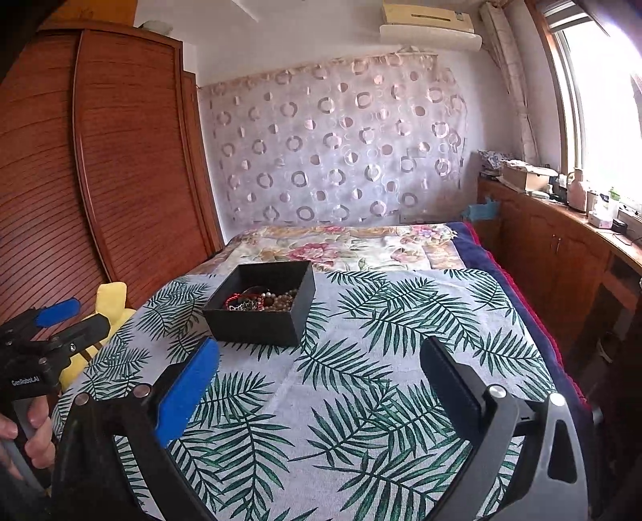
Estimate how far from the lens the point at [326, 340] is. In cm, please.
30.5
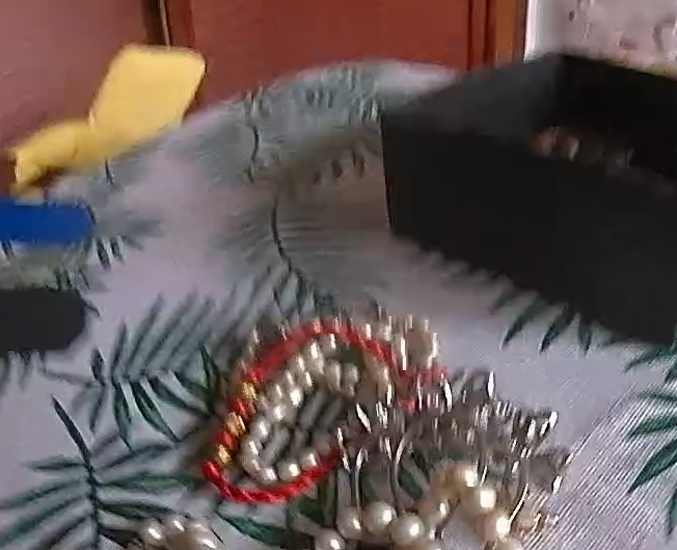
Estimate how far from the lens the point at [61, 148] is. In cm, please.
63.7
